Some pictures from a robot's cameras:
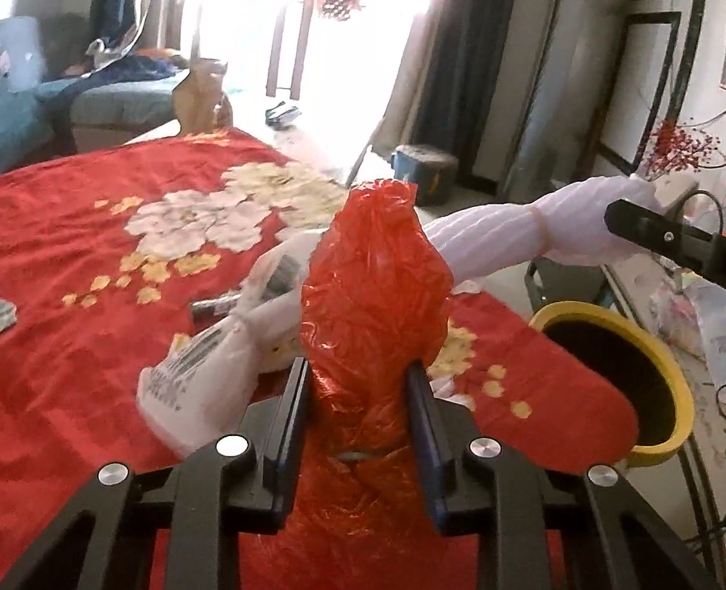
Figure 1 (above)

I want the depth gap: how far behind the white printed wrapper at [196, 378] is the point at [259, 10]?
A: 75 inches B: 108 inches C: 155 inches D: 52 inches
A
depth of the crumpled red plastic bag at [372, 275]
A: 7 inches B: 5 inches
B
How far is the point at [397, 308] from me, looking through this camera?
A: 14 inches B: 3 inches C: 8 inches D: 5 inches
D
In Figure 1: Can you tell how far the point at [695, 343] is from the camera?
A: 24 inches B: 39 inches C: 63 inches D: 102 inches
A
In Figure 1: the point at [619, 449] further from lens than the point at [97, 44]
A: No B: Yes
A
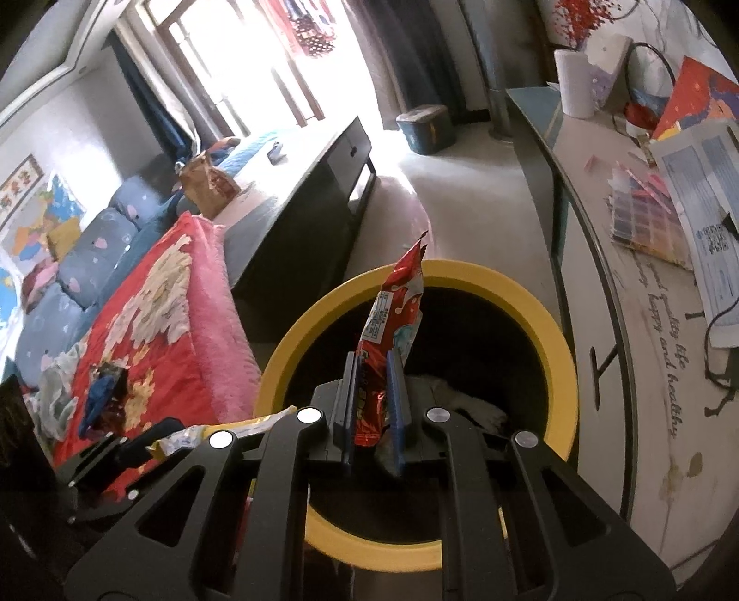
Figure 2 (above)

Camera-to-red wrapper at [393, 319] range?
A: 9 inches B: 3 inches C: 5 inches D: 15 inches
C
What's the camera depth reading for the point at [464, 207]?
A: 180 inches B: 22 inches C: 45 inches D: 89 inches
C
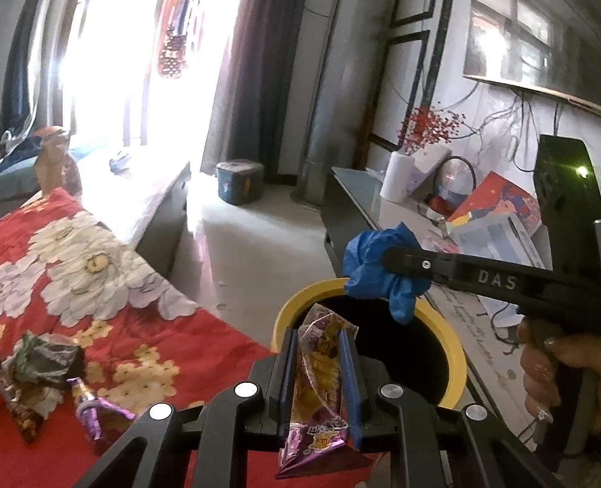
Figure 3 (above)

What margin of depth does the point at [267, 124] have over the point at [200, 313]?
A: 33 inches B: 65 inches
B
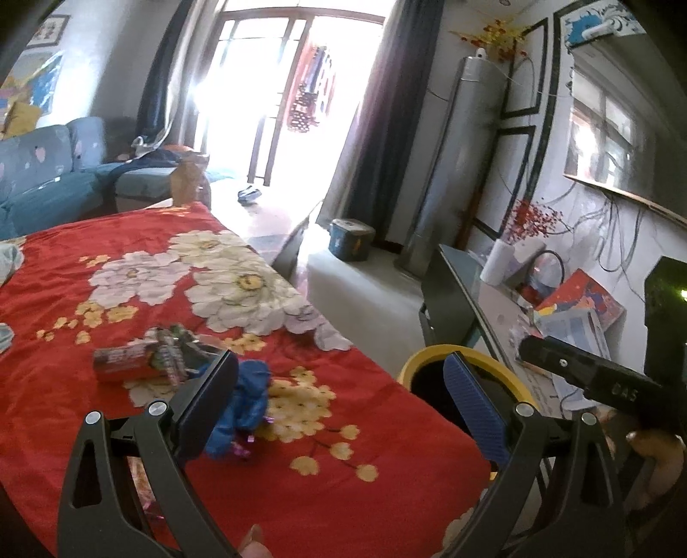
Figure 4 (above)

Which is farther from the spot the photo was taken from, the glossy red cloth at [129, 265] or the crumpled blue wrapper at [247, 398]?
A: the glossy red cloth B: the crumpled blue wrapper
A
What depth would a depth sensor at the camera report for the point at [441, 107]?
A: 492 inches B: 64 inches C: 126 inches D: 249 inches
B
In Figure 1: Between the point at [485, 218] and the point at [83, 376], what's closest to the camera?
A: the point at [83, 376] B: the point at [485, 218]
B
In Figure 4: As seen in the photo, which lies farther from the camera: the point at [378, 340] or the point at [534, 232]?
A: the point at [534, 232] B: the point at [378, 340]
B
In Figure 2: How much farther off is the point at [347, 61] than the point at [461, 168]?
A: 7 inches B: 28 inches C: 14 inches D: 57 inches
B
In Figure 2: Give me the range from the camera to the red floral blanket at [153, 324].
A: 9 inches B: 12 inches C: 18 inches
B
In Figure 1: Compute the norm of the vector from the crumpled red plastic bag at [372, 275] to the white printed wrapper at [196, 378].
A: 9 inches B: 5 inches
B
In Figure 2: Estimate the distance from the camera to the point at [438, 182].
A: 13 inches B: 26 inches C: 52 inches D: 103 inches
C
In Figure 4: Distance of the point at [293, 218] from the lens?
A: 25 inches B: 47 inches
B
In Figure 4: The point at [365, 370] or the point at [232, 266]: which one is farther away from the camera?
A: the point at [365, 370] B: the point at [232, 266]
B
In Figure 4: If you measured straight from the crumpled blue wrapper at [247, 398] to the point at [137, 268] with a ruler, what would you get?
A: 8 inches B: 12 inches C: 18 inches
B
